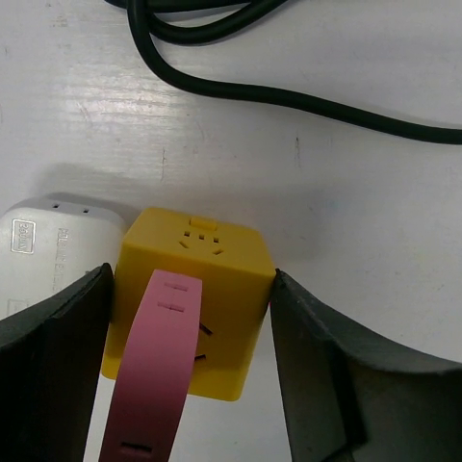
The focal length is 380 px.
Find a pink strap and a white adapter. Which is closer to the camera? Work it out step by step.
Pink strap: at (153, 380), depth ≈ 9.6 cm
White adapter: at (50, 241), depth ≈ 16.1 cm
Compare the depths: 9.6 < 16.1
Closer: pink strap
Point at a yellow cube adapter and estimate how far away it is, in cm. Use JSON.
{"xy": [223, 254], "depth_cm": 14.4}
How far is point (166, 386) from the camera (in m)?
0.10
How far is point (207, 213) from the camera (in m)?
0.19
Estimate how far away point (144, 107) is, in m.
0.18
